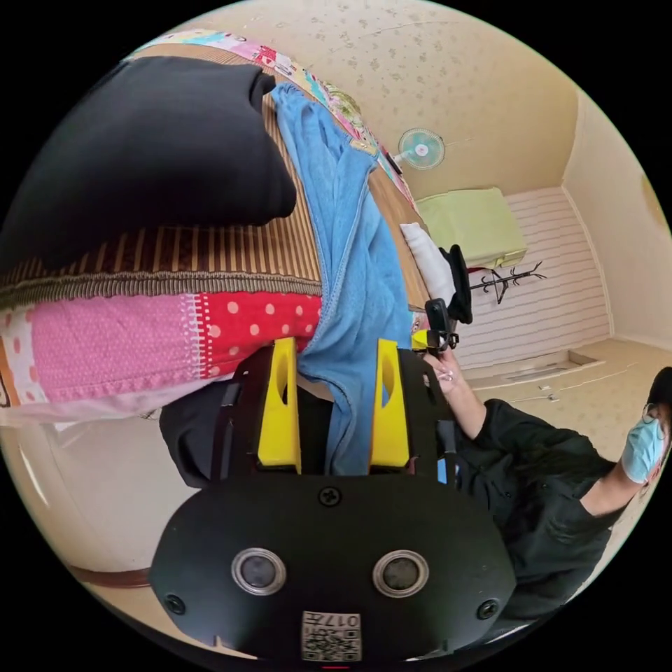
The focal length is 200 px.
Relative to the camera, the surface at (198, 409) sits at a depth of 16 centimetres.
Relative to the camera, the surface at (501, 295) sits at a depth of 229 centimetres.
Relative to the camera, the surface at (483, 361) sits at a depth of 271 centimetres.
Relative to the camera, the surface at (255, 256) sits at a depth of 19 centimetres.
Relative to the camera, the surface at (222, 271) sits at a depth of 16 centimetres.
Relative to the camera, the surface at (505, 370) sits at a depth of 244 centimetres.
The distance between the camera and the surface at (245, 227) comes out to 18 centimetres.
The direct distance between the surface at (501, 295) and the surface at (245, 227) works out to 333 centimetres.
